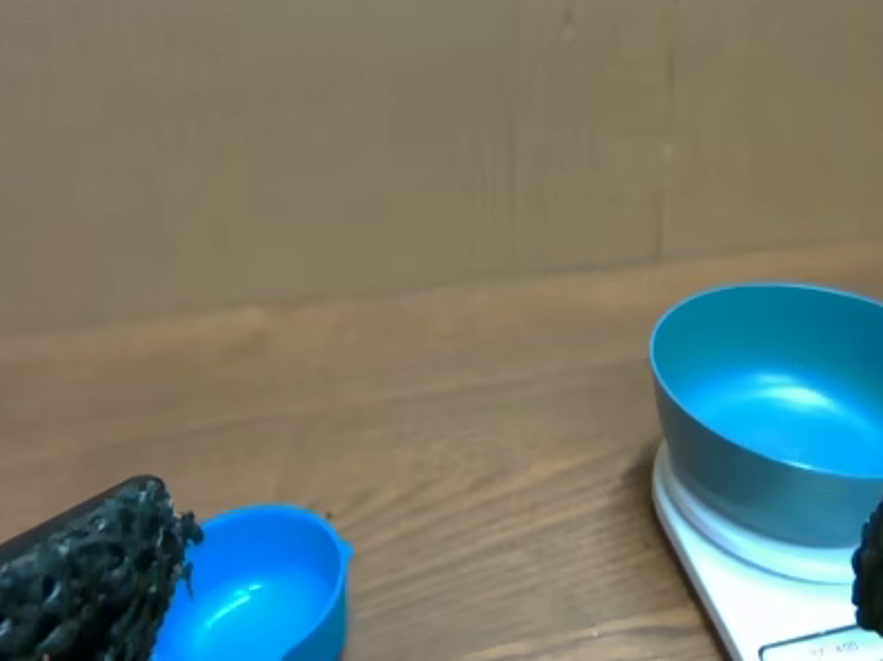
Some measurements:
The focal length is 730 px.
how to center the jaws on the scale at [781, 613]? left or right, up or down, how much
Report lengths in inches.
right by 4.4, down by 8.4
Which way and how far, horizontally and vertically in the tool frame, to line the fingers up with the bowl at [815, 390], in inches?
right by 6.6, down by 7.4
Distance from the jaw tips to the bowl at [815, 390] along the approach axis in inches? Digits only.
11.2
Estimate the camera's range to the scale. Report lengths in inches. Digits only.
12.8
